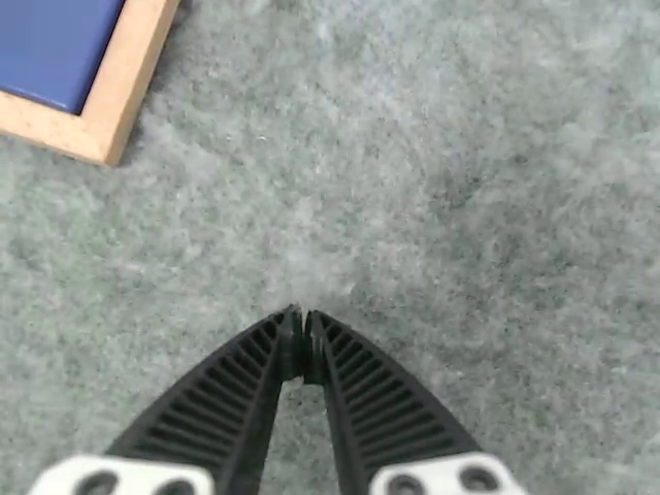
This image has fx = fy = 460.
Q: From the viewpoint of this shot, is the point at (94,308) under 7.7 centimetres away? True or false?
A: False.
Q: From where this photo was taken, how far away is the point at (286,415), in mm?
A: 132 millimetres.
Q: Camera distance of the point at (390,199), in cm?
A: 14.3 centimetres.
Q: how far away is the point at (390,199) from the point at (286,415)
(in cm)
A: 7.0 centimetres.
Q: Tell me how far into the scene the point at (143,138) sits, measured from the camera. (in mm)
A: 134 millimetres.
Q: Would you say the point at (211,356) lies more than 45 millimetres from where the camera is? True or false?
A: True.
